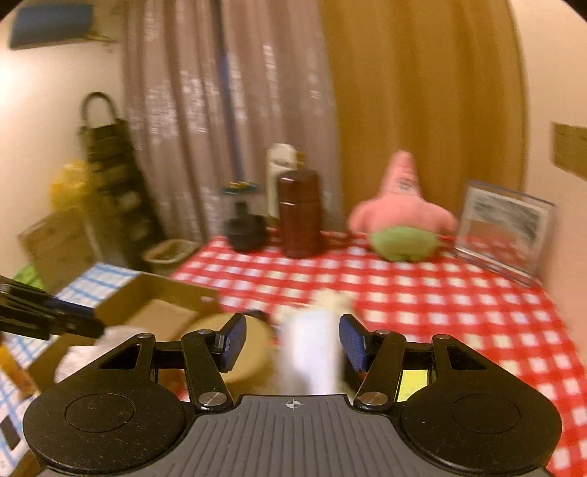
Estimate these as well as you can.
1. I want to know how far the spot at pixel (171, 363) is from the camera. Give it in feet.
0.3 feet
2. What's the depth to the spot at pixel (149, 110) (feet)?
5.6 feet
3. Quick check: how far is the spot at pixel (192, 232) from the spot at pixel (135, 119) (feet)?
3.7 feet
4. How far away from the viewer does the spot at pixel (135, 119) sit (feet)?
5.9 feet
5. Note to self: check how much farther the spot at pixel (126, 137) is from the camera than the spot at pixel (410, 89). Give it in feet.
4.5 feet
6. Tell me how far into the scene the spot at pixel (192, 232) sits, measured from the camera. Give it in feet.
6.9 feet
7. distance camera the spot at pixel (508, 364)
Give it in feet.
0.9 feet
8. What distance is there between the spot at pixel (410, 89) and the spot at pixel (508, 364) (feet)?
2.0 feet
